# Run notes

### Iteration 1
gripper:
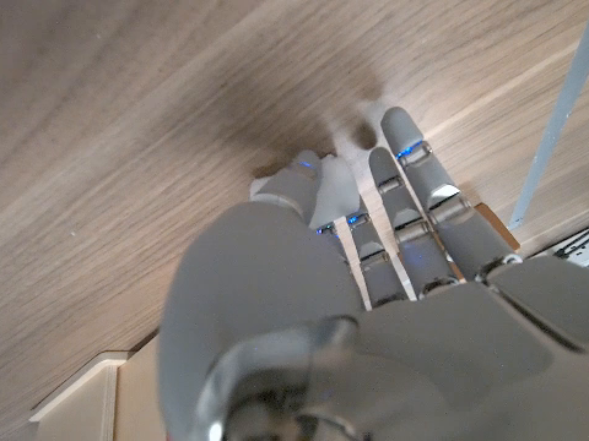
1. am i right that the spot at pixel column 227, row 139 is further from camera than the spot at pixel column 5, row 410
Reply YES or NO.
NO

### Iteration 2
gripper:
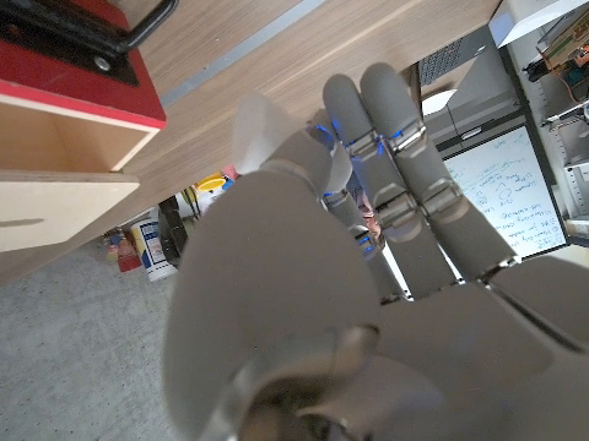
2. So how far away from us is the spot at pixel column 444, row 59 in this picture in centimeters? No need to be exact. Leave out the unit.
68

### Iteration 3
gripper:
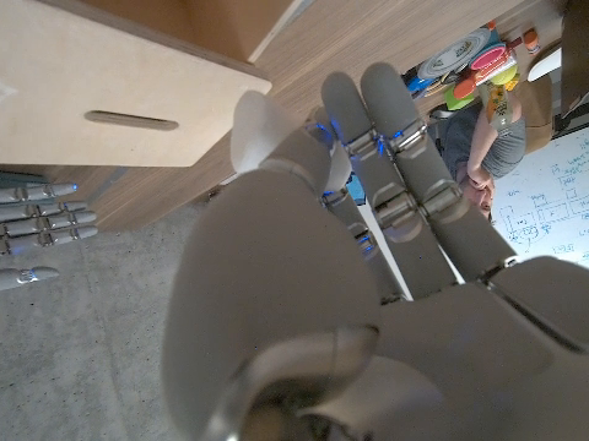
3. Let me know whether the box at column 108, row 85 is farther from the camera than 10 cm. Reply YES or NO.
YES
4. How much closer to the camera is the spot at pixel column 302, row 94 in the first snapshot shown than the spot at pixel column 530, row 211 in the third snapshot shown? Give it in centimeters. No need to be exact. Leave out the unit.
138
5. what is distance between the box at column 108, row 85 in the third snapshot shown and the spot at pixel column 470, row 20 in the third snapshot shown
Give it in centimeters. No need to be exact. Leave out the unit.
47

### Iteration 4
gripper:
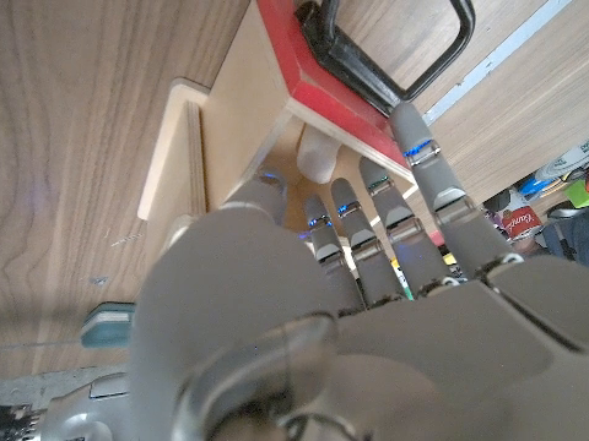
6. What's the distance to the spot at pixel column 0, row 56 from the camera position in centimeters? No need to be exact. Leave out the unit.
17
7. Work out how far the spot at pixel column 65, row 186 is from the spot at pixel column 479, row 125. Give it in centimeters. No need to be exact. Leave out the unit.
40
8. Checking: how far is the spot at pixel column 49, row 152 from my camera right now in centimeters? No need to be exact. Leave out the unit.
22

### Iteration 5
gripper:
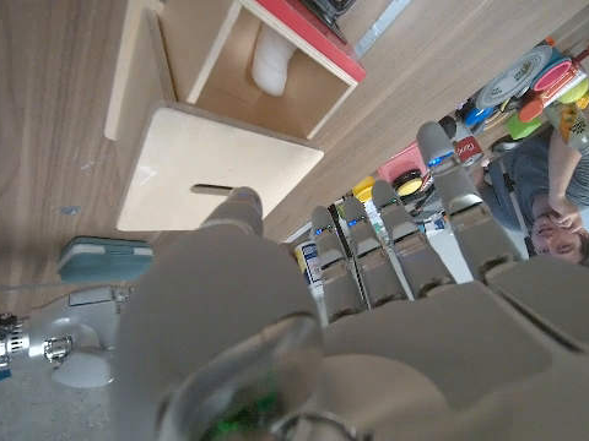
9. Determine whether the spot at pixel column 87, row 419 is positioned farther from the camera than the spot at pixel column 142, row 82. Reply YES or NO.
YES
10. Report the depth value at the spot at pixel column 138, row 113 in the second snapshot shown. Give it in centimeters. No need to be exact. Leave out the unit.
20
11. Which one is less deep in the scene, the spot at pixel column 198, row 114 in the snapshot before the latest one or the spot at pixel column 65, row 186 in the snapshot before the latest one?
spot at pixel column 198, row 114 in the snapshot before the latest one
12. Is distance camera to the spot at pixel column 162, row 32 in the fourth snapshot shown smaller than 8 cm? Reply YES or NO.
NO
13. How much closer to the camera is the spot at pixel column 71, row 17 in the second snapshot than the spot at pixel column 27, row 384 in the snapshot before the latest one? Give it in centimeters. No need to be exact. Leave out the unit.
46
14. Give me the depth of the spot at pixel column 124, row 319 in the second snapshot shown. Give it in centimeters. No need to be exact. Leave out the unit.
111
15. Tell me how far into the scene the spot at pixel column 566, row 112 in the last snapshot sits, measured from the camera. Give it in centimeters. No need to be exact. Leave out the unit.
71
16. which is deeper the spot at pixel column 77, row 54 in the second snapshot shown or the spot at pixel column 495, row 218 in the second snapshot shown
spot at pixel column 495, row 218 in the second snapshot shown
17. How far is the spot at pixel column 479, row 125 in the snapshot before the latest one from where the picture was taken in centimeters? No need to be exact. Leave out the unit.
29
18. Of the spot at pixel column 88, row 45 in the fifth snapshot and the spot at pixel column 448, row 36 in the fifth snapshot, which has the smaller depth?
spot at pixel column 88, row 45 in the fifth snapshot
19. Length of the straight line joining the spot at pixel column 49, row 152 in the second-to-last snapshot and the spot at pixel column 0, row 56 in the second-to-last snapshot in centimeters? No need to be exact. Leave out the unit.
7
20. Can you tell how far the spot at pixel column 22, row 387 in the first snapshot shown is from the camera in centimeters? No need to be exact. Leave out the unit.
27
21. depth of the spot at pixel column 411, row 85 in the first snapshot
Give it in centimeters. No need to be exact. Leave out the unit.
15
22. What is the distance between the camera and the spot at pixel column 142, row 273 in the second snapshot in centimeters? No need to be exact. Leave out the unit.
126
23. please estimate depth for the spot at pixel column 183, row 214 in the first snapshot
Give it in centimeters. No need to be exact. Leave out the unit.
17
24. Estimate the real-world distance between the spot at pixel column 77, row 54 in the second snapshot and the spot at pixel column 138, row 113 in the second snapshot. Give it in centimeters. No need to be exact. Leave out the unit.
4
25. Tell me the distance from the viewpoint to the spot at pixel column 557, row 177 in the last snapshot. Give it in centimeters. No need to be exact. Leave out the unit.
91
